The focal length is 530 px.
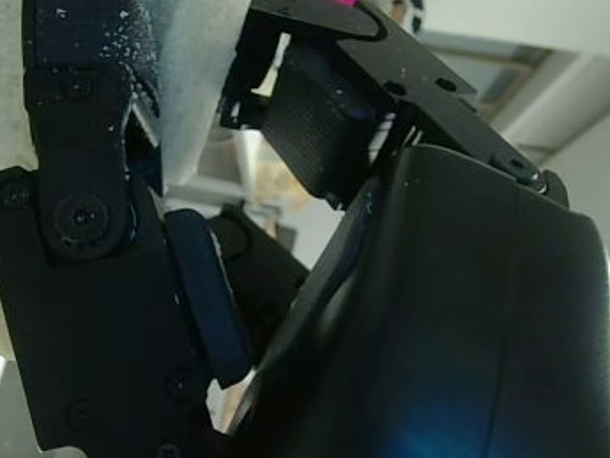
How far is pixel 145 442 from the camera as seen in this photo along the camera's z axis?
0.068m

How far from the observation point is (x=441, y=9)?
3322mm

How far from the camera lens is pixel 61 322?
2.74 inches

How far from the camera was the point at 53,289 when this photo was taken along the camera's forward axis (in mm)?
70

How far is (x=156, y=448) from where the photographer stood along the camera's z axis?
0.068 metres
